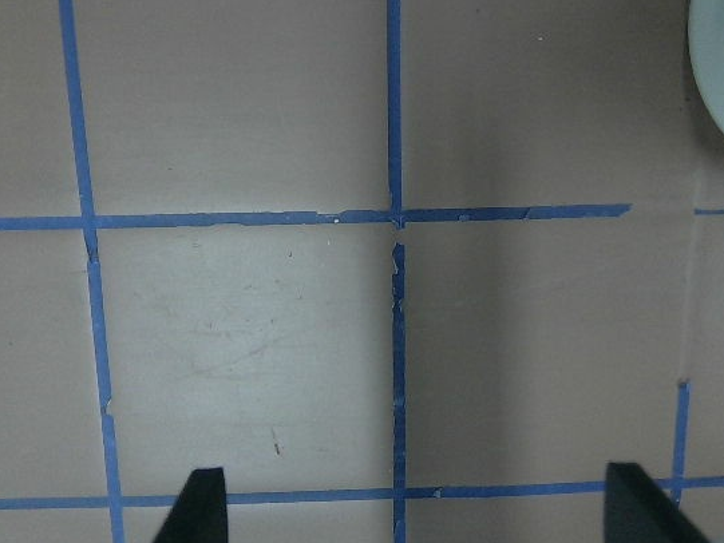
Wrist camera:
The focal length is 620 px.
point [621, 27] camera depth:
467 millimetres
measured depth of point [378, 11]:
461 millimetres
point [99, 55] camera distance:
463 millimetres
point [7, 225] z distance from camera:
487 millimetres
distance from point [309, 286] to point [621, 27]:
313 millimetres
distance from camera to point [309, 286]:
503 millimetres
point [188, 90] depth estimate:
470 millimetres
